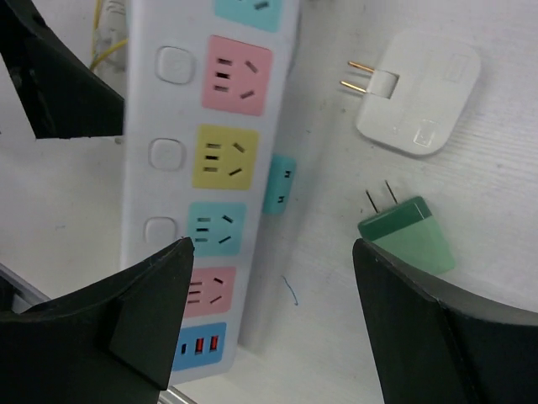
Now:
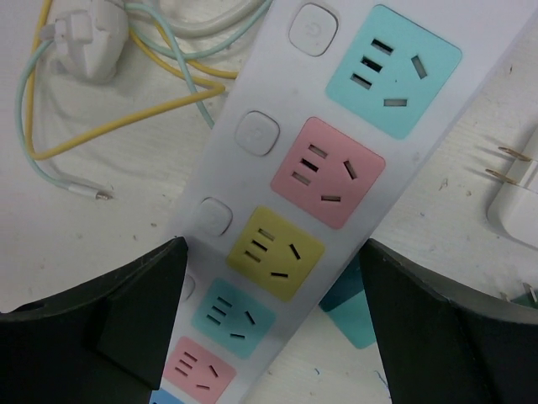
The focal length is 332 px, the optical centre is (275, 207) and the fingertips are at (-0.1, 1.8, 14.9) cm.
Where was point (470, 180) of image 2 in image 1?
[343, 99]
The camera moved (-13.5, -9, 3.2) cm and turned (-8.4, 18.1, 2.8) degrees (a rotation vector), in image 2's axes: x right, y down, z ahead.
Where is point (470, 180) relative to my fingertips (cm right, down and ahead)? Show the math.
In image 1: (343, 99)
Lens distortion: small
Corrected for the turn = (343, 99) rotated by (8.4, -18.1, -2.8) degrees = (231, 43)
Parallax in x = 231 - 470 = -239 px
Pixels from centre = 231 - 275 = -44 px
Depth = (focal length × move right - pixels from centre × move ahead) / parallax = (332 × (-13.5) - (-44) × 3.2) / (-239) = (-4482 - (-140.8)) / (-239) = -4341.2 / (-239) = 18.2 cm
Right of the camera = (x - centre x) × depth / focal length = (470 - 275) × 18.2 / 332 = 10.7 cm
Down from the camera = (y - centre y) × depth / focal length = (180 - 207) × 18.2 / 332 = -1.5 cm
Offset = (right, down, depth) - fingertips = (10.7, -1.5, 18.2) - (-0.1, 1.8, 14.9) = (10.8, -3.3, 3.3) cm
Between the fingers? no
